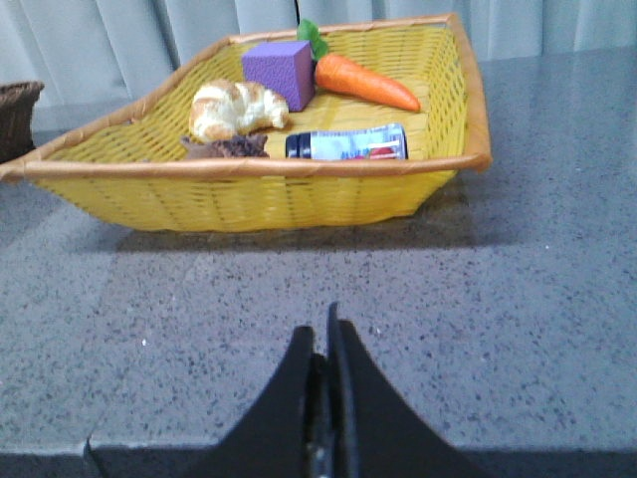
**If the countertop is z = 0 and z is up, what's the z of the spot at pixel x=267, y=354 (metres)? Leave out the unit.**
0.000

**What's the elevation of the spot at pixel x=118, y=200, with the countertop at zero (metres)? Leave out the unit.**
0.039

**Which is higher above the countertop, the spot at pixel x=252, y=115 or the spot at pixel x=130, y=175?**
spot at pixel x=130, y=175

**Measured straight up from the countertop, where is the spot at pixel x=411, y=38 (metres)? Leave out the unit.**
0.062

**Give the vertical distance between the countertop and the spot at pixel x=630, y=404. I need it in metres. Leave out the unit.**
0.000

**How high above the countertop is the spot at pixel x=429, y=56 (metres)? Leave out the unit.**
0.042

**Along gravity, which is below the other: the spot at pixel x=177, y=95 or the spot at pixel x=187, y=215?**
spot at pixel x=187, y=215

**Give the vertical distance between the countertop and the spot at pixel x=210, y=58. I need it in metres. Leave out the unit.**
0.071

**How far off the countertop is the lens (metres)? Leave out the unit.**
0.159

